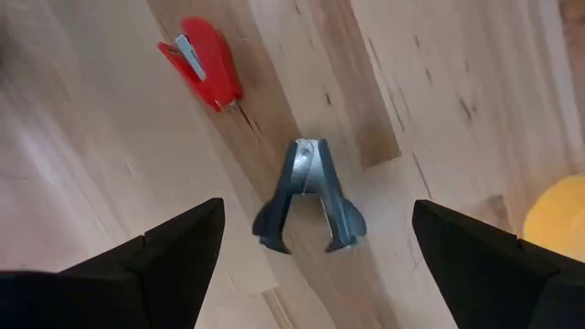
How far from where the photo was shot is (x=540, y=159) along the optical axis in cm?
15.5

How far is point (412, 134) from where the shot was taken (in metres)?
0.152

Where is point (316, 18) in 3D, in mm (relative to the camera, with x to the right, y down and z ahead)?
(11, -71, 141)

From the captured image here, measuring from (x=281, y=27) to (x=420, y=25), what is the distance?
0.067 metres

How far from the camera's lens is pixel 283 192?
141 mm

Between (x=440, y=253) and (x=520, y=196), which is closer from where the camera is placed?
(x=440, y=253)

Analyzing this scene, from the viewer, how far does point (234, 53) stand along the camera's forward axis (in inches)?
5.70

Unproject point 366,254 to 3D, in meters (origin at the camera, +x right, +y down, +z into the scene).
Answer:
(0.041, 0.049, 0.166)

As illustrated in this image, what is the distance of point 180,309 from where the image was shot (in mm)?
75

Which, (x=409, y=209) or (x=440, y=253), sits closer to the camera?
(x=440, y=253)

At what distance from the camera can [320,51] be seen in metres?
0.144

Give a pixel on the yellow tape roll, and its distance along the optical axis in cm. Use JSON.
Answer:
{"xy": [558, 215], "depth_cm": 14.6}

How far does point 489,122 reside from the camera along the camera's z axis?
151 mm

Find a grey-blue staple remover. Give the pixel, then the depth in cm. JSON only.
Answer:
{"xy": [304, 168], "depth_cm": 14.2}

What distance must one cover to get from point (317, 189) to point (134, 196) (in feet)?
0.328

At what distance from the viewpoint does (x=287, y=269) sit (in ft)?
0.552

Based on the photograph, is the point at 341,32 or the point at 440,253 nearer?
the point at 440,253

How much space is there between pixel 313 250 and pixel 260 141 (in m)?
0.068

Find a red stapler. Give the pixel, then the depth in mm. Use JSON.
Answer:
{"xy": [203, 59], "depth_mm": 132}

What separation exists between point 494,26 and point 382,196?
9.9cm
